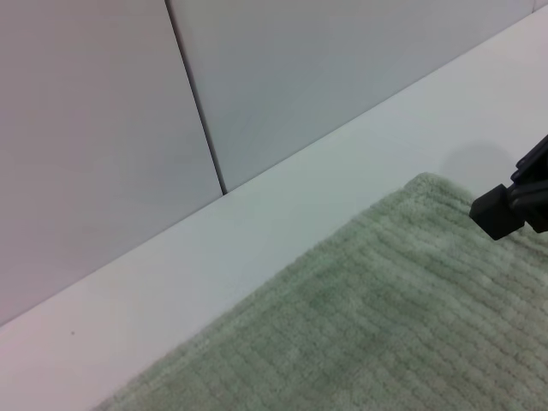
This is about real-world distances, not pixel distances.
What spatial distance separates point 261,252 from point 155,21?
16.8 centimetres

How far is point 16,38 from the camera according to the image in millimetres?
284

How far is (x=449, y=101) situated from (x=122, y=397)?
1.185ft

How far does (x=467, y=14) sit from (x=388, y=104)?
0.381ft

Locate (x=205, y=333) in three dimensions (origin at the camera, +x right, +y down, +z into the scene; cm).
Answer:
(-3.9, 7.9, 32.7)

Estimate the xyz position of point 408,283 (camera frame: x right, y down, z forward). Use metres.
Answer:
(0.088, 0.048, 0.329)

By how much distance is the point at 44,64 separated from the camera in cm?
29.9

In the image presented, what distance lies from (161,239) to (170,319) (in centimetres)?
7.9

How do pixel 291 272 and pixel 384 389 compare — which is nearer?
pixel 384 389

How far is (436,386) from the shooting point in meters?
0.280

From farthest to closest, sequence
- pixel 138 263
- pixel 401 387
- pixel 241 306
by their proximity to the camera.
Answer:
pixel 138 263 > pixel 241 306 > pixel 401 387

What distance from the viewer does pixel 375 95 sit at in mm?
477

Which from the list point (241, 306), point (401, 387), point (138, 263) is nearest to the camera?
point (401, 387)

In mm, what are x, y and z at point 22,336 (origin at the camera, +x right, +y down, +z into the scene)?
(-166, 87, 356)

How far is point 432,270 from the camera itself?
13.13 inches

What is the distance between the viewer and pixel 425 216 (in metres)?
0.364

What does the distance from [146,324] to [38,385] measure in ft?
0.240

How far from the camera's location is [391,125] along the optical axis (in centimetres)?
45.9

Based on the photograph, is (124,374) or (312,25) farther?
(312,25)

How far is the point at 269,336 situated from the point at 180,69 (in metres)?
0.183

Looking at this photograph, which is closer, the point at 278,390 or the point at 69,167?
the point at 278,390

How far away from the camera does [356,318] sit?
12.45 inches

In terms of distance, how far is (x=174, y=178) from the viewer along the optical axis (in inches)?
15.42
